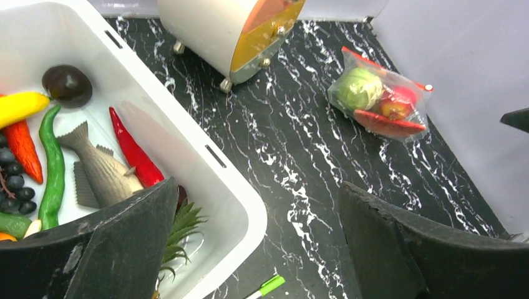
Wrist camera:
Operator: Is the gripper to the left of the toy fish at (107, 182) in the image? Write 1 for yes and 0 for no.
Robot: 0
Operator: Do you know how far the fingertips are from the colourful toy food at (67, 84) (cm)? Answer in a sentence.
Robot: The fingertips are 39.3 centimeters from the colourful toy food at (67, 84).
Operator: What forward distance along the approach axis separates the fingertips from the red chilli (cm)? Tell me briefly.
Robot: Around 13.6 centimeters to go.
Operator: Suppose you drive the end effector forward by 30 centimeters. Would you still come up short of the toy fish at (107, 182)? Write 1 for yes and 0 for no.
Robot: 0
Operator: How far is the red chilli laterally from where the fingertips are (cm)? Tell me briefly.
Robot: It's 15.4 centimeters left.
